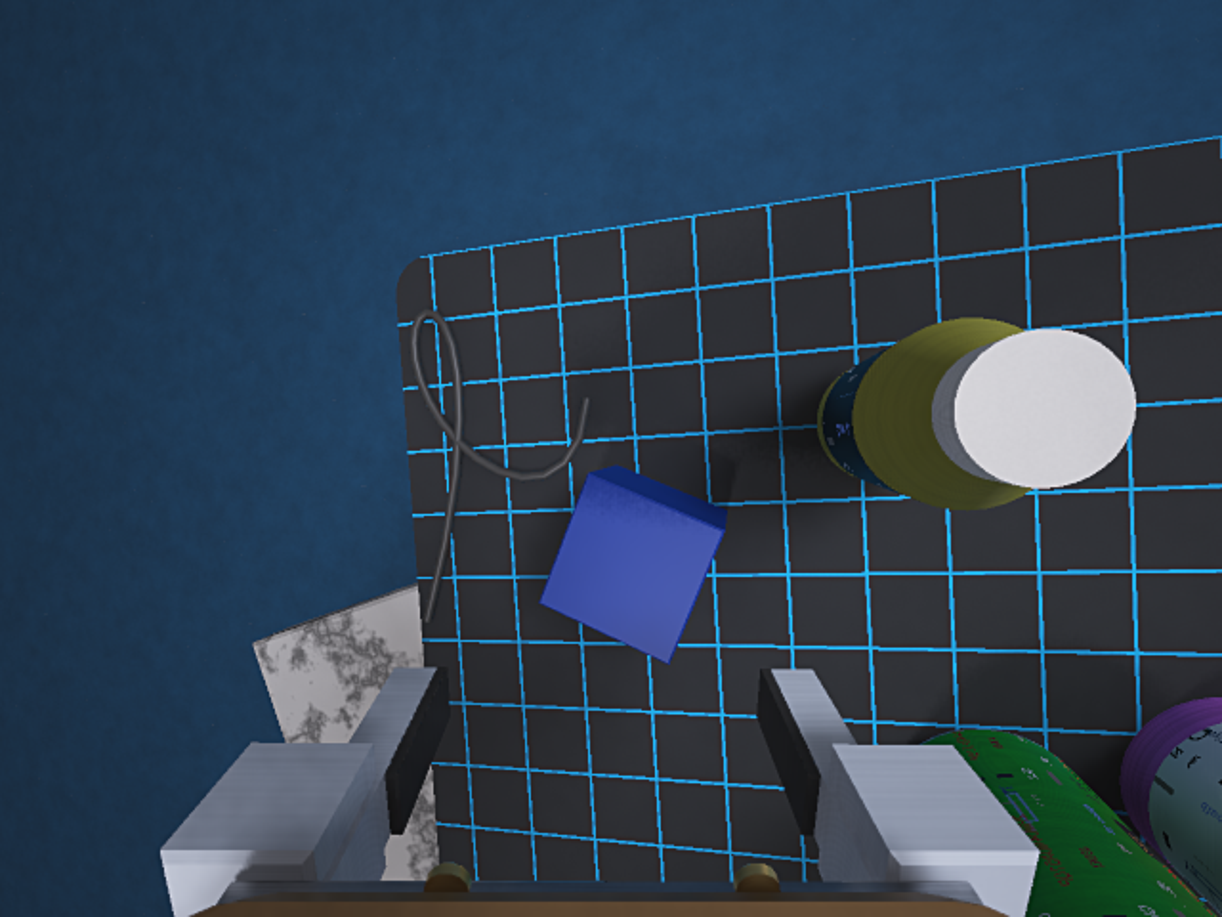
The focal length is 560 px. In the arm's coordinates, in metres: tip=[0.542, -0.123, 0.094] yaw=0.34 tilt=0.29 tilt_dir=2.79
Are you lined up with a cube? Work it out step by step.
Cube: at (634, 560)
Spot straight below the gripper: (656, 588)
Offset right in the image ≈ -0.007 m
Offset up in the image ≈ 0.009 m
Image right, in the arm's axes = (cos(yaw), sin(yaw)) = (cos(0.34), sin(0.34)) = (0.943, 0.333)
Image up, in the arm's axes = (-sin(yaw), cos(yaw)) = (-0.333, 0.943)
Move = offset right × image right + offset up × image up = -0.007 × (0.943, 0.333) + 0.009 × (-0.333, 0.943) = (-0.010, 0.006) m
Goal = tip + move = (0.542, -0.123) + (-0.010, 0.006) = (0.532, -0.117) m
Length of the move = √((-0.010)² + 0.006²) = 0.012 m
Lined up (within 0.02 m)? 0.012 < 0.02, so yes
